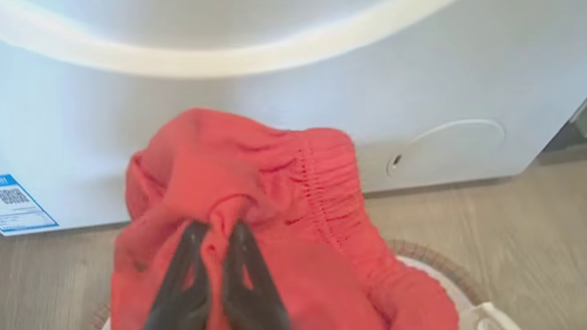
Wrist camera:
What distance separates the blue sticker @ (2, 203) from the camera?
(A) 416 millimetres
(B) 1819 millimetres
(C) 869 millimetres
(A) 416 millimetres
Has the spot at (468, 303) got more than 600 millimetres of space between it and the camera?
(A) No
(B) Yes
(A) No
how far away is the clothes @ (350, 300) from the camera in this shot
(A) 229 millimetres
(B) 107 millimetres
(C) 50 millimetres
(B) 107 millimetres
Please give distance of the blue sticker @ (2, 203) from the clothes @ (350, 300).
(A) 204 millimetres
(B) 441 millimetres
(B) 441 millimetres
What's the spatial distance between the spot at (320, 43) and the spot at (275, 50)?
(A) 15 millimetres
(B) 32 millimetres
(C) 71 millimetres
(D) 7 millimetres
(B) 32 millimetres
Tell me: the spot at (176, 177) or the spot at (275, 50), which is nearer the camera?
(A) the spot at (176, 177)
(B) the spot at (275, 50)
(A) the spot at (176, 177)
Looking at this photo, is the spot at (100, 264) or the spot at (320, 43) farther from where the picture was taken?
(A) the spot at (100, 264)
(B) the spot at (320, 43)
(A) the spot at (100, 264)
